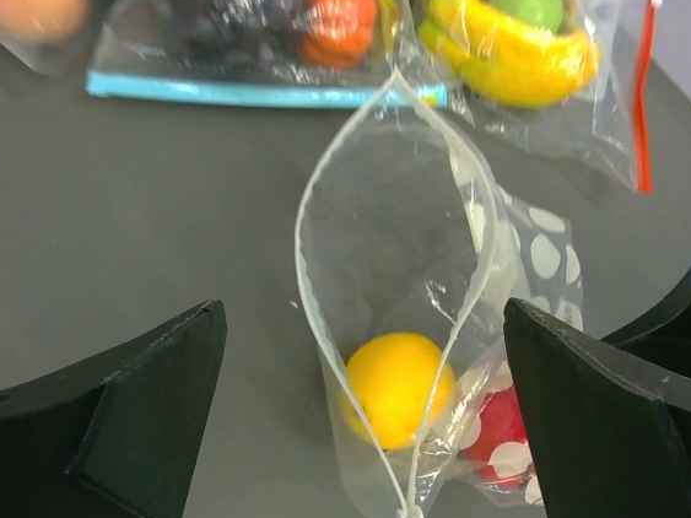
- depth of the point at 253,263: 13 inches
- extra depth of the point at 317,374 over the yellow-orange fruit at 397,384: 2 inches
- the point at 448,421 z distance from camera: 10 inches
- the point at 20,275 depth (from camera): 11 inches
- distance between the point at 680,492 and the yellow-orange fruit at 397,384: 8 inches
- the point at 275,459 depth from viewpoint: 12 inches
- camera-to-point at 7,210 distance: 12 inches
